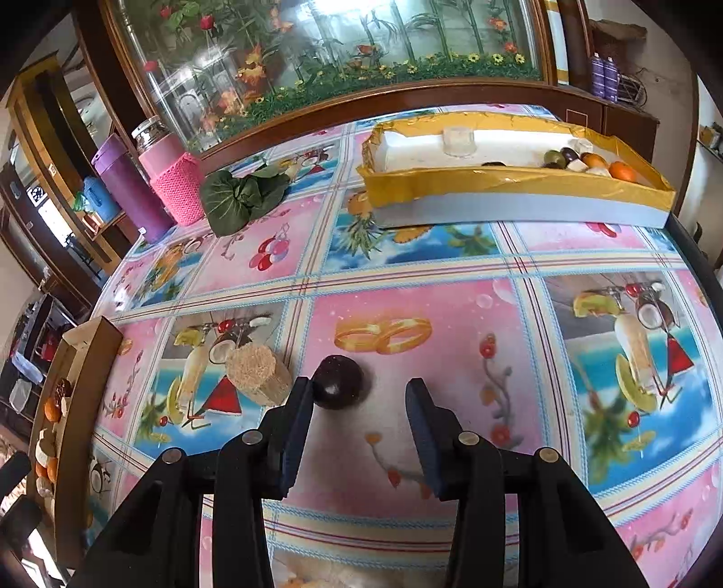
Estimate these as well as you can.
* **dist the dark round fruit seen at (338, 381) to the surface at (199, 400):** 11 centimeters.
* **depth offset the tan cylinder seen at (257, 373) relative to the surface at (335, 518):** 3 centimeters.
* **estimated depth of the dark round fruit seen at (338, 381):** 12 centimeters.
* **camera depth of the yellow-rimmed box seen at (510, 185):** 15 centimeters.
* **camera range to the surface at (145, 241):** 41 centimeters.
